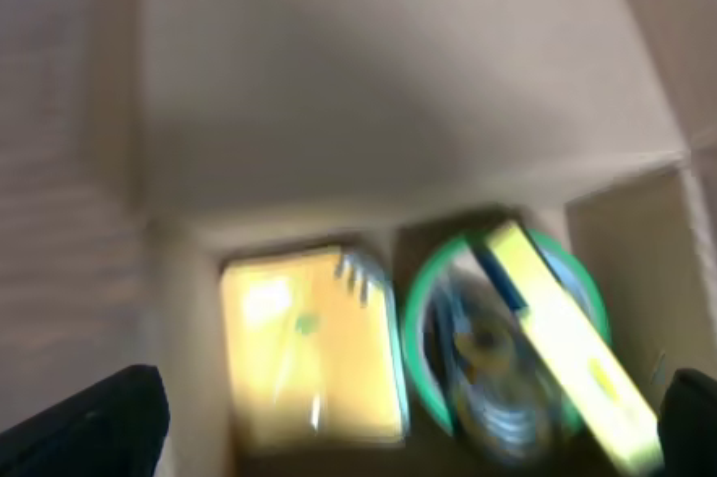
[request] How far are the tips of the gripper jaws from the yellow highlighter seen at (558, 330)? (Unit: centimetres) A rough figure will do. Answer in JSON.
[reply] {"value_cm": 13}
